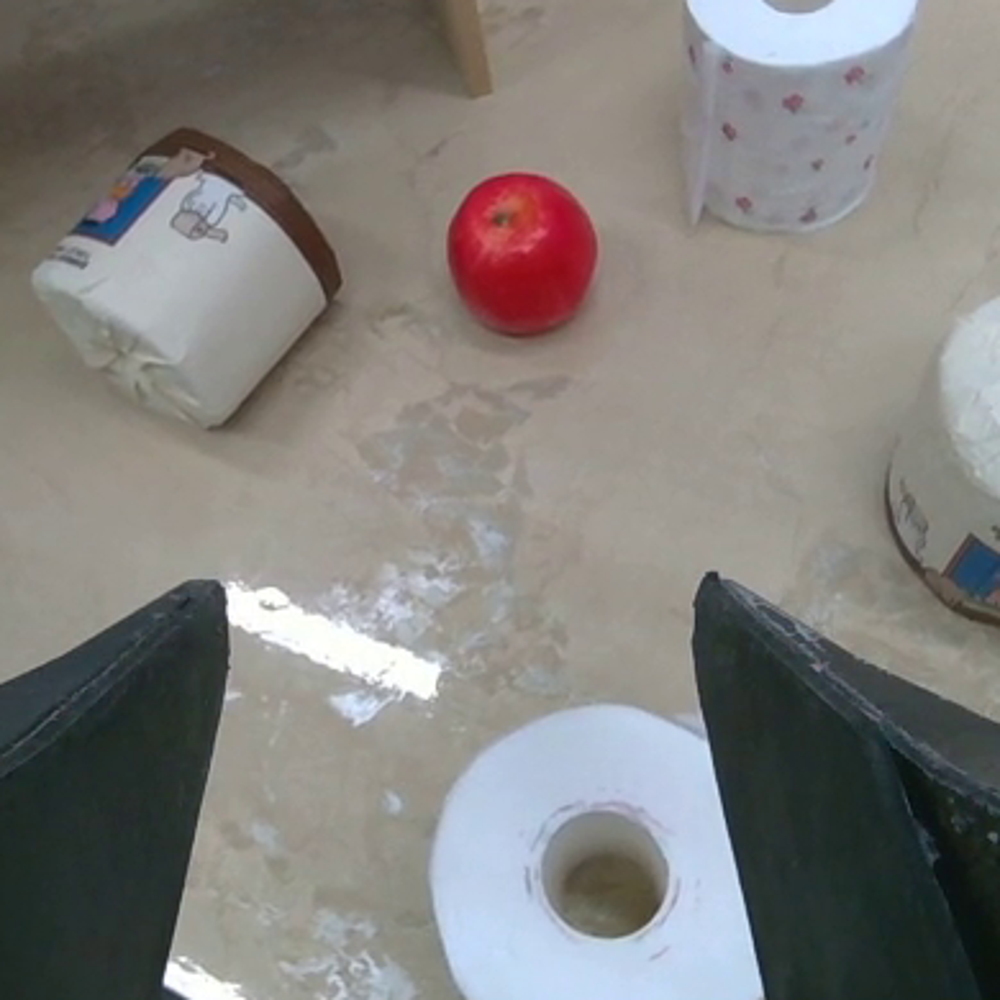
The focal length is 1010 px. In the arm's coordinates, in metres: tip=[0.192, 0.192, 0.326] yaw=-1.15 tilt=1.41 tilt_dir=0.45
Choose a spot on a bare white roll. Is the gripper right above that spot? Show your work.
Bare white roll: pixel (601, 888)
Spot straight below the gripper: (581, 852)
Gap right in the picture ≈ 0.005 m
Gap up in the picture ≈ -0.010 m
Picture right, in the arm's axes = (cos(yaw), sin(yaw)) = (cos(-1.15), sin(-1.15)) = (0.408, -0.913)
Picture up, in the arm's axes = (-sin(yaw), cos(yaw)) = (0.913, 0.408)
Move = gap right × picture right + gap up × picture up = 0.005 × (0.408, -0.913) + (-0.010) × (0.913, 0.408) = (-0.007, -0.009) m
New position = tip + move = (0.192, 0.192) + (-0.007, -0.009) = (0.185, 0.183) m
Length of the move = √((-0.007)² + (-0.009)²) = 0.011 m
Lined up (within 0.02 m)? 0.011 < 0.02, so yes
